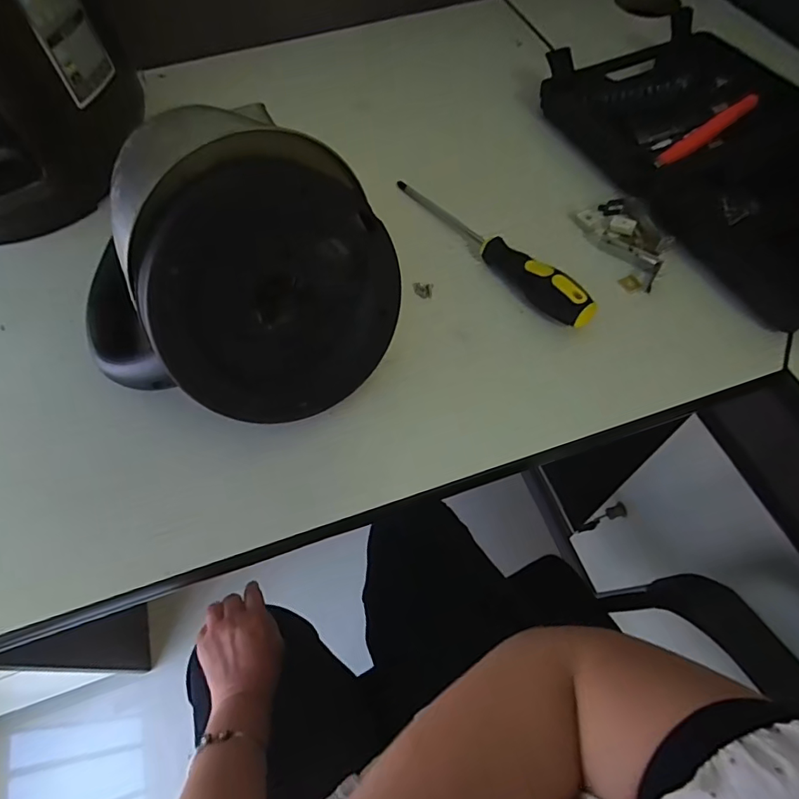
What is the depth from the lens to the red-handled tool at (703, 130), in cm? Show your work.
Opposite edges: (657, 166), (759, 98)
Actual size across the line of sight ≈ 11.2 cm
Apparent size = √((759 - 657)² + (166 - 98)²) = 123 px
Focal length ≈ 500 px
Depth = focal length · actual size / apparent size = 500 · 11.2 / 123 = 45.5 cm
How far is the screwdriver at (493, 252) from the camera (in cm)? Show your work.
Opposite edges: (396, 185), (592, 317)
Actual size across the line of sight ≈ 19.4 cm
Apparent size = √((592 - 396)² + (317 - 185)²) = 236 px
Depth = focal length · actual size / apparent size = 500 · 19.4 / 236 = 41.1 cm
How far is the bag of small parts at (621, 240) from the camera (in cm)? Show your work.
Opposite edges: (586, 209), (650, 292)
Actual size across the line of sight ≈ 8.7 cm
Apparent size = √((650 - 586)² + (292 - 209)²) = 105 px
Depth = focal length · actual size / apparent size = 500 · 8.7 / 105 = 41.4 cm
